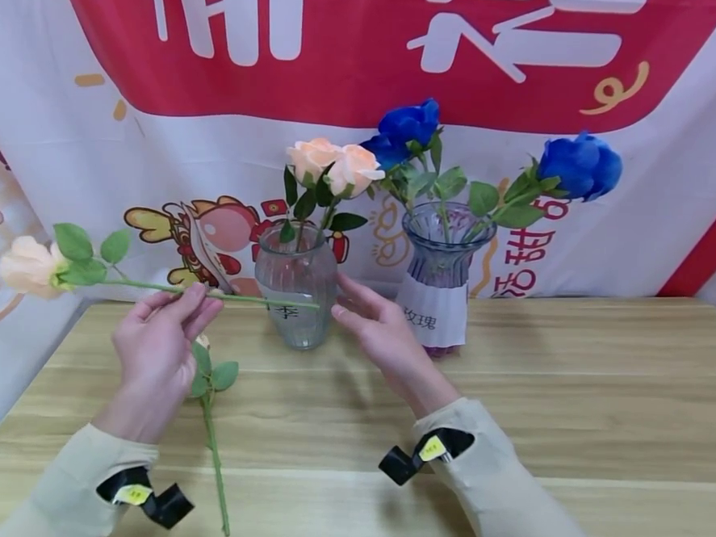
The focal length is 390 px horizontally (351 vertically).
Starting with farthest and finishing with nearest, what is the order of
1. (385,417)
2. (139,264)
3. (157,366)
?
(139,264) → (385,417) → (157,366)

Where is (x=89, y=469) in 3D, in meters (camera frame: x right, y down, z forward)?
(-0.200, 0.167, 0.268)

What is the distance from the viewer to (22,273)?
36.9cm

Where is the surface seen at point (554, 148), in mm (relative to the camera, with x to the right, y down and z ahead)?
(181, -124, 384)

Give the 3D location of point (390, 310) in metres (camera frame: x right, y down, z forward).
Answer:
(0.033, 0.050, 0.416)

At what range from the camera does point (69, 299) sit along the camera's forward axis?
585 mm

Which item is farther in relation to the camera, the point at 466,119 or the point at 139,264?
the point at 139,264

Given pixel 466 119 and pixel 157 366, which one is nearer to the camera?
pixel 157 366

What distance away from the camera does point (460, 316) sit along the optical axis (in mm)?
506

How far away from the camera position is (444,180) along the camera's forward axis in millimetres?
468

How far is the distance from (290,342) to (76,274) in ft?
0.928

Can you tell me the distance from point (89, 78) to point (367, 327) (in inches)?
17.90

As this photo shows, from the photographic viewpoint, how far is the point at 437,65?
0.444 m

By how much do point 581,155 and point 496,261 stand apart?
0.262 m

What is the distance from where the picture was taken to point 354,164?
371 millimetres

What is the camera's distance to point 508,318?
62.3 cm

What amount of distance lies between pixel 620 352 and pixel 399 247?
343 mm

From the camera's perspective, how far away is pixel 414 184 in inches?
17.63

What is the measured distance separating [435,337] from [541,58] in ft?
1.204

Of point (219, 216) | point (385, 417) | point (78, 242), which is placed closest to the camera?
point (78, 242)

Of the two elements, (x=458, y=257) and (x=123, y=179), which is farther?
(x=123, y=179)

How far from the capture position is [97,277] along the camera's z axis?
39.2 cm

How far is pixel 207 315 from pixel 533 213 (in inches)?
14.62
